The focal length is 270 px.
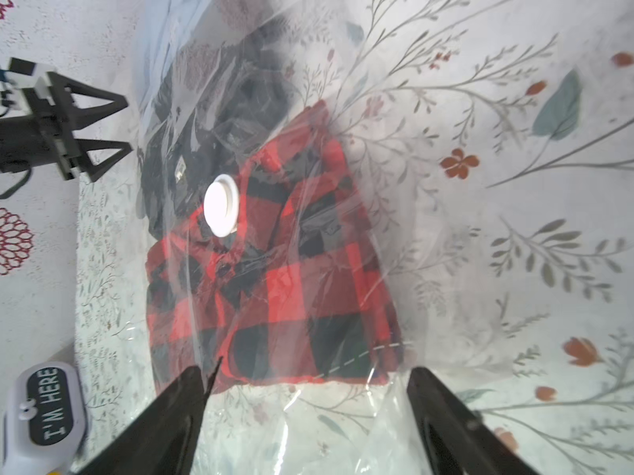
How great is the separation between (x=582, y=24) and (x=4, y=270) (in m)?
0.994

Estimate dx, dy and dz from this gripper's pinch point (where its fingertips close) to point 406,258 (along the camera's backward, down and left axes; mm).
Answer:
(-84, -36, -63)

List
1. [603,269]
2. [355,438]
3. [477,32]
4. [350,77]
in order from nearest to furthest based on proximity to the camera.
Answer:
[603,269], [477,32], [355,438], [350,77]

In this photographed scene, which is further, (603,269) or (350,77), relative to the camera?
(350,77)

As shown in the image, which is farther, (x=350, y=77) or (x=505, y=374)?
(x=350, y=77)

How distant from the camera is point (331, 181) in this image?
0.210 meters

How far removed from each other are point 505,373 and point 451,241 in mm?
71

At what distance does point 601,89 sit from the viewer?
0.441 ft

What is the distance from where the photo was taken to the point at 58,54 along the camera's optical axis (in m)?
0.502

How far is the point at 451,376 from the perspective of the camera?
16.1 cm

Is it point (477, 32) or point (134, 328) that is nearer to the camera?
point (477, 32)

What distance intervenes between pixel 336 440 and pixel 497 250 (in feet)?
0.545

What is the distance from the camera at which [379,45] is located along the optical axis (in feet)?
0.665

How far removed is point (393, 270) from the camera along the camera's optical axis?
18.5cm

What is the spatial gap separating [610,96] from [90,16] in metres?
0.719

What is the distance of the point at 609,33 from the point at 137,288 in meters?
0.552

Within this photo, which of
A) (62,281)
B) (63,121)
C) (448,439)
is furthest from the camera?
(62,281)

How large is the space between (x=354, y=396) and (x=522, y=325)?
0.114m

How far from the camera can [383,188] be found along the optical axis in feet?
0.634

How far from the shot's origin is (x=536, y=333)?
141 mm

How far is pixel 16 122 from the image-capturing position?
296mm

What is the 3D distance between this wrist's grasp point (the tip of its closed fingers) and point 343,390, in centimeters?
12.0

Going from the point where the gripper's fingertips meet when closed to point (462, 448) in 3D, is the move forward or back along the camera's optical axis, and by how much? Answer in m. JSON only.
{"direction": "back", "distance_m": 0.027}

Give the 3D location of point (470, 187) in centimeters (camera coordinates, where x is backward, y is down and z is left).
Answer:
(-16.3, -2.8, -9.2)

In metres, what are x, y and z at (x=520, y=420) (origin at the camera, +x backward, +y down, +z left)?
(-0.142, 0.088, -0.104)

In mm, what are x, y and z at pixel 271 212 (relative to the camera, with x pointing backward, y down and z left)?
(-229, -20, 40)

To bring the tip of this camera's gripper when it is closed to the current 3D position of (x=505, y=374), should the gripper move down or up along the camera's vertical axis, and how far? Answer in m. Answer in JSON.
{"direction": "down", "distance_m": 0.019}
